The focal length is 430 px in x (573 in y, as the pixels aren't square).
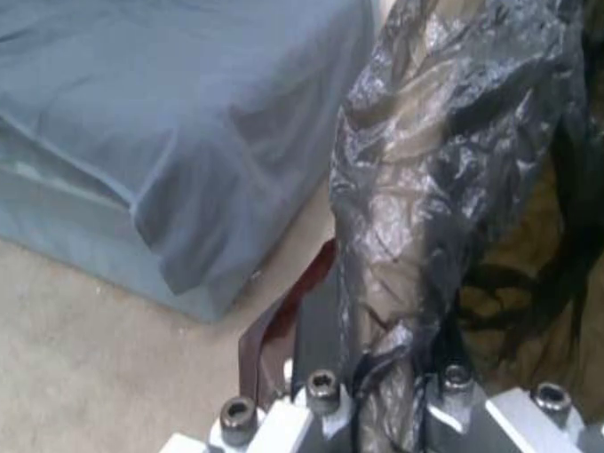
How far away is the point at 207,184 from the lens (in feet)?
1.910

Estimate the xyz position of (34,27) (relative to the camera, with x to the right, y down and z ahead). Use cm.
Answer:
(-51.0, -28.2, 86.7)

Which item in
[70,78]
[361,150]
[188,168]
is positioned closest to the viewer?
[361,150]

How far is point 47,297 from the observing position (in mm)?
811

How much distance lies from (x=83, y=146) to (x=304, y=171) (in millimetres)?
375

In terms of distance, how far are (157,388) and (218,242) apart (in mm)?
198

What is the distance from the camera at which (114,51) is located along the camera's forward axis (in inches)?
30.00

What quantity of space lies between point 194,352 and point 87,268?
30.0 cm

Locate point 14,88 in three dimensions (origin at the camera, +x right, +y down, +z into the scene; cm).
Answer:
(-42.0, -15.0, 66.2)

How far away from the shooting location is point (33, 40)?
81.3cm

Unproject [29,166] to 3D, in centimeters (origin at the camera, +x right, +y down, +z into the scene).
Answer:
(-42.8, -6.9, 70.5)

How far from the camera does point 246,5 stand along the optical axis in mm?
942

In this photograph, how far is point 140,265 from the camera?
754mm

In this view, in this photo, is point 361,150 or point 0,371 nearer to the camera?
point 361,150

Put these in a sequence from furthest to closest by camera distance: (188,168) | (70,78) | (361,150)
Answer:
1. (70,78)
2. (188,168)
3. (361,150)

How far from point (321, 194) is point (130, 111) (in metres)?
0.506

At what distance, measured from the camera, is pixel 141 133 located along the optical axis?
566mm

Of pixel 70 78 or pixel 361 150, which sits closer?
pixel 361 150

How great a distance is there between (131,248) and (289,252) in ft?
0.972

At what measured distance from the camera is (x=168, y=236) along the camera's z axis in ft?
1.875

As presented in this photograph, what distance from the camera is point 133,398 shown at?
64.3 cm

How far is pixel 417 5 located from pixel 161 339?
68.3 cm

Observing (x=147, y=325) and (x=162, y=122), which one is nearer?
(x=162, y=122)
